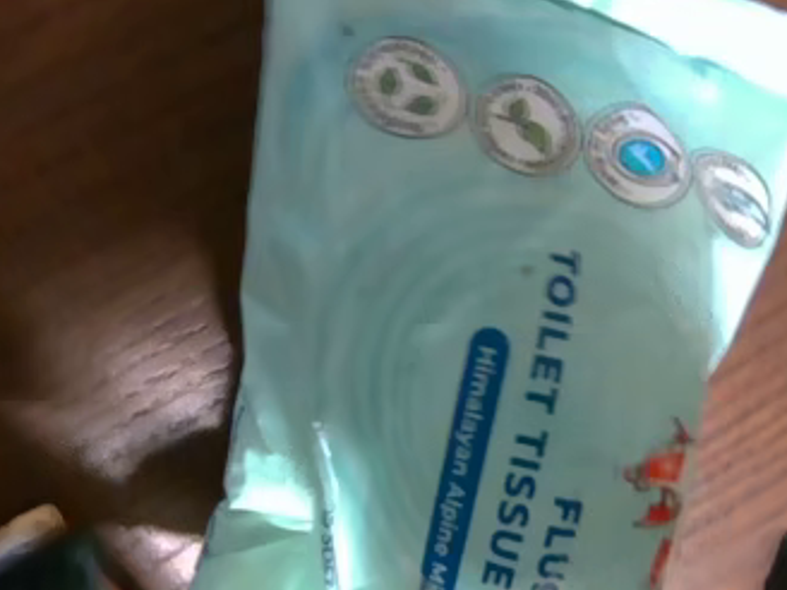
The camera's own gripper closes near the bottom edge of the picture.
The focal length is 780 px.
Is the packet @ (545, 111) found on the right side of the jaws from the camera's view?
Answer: yes
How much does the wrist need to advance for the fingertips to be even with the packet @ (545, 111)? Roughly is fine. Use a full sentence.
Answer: To be level with the packet @ (545, 111), the gripper must still advance 2 cm.
